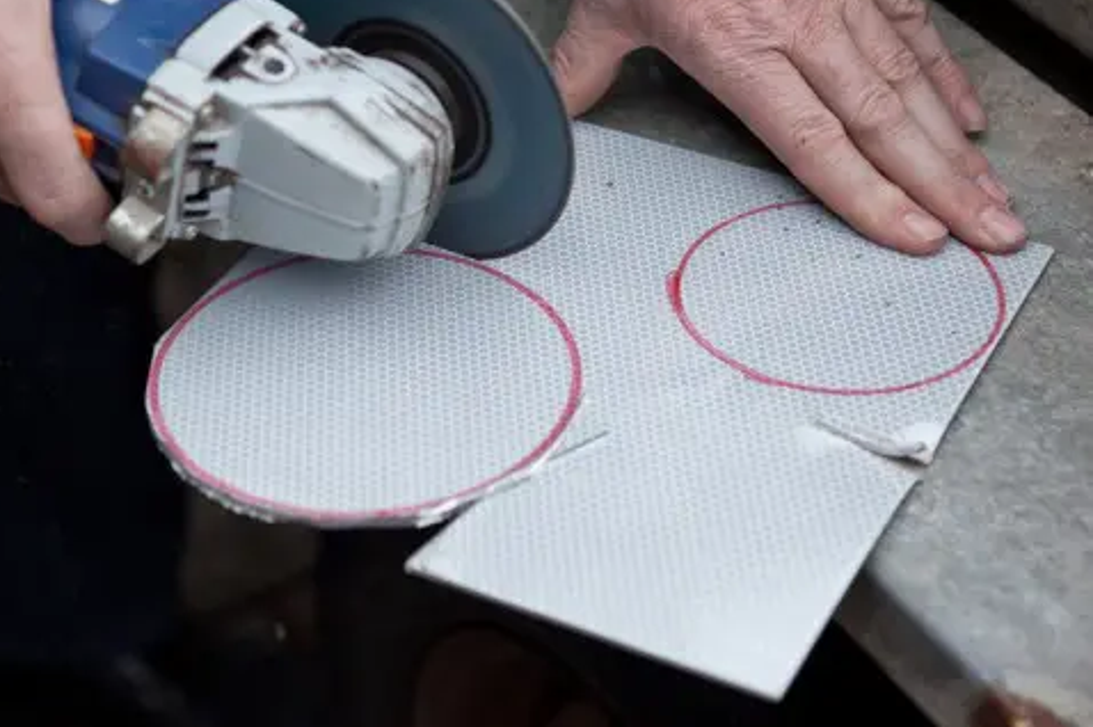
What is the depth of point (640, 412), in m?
1.067
